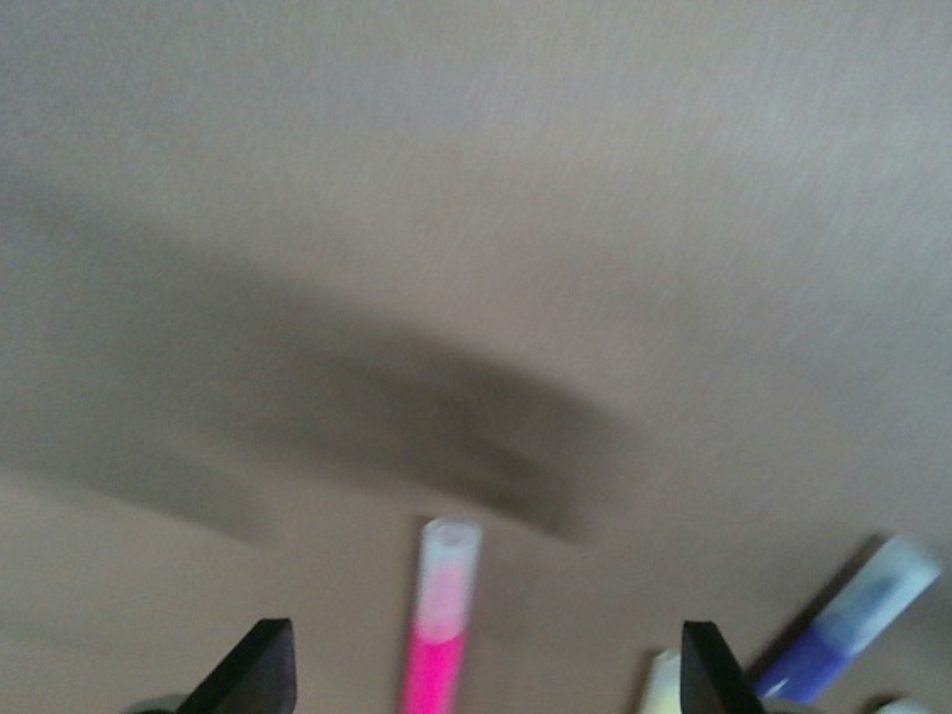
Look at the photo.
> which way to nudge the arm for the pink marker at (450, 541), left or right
left
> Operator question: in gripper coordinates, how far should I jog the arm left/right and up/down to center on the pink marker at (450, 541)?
0.5 inches left, 0.9 inches up
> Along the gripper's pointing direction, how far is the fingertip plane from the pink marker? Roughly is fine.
1 inch
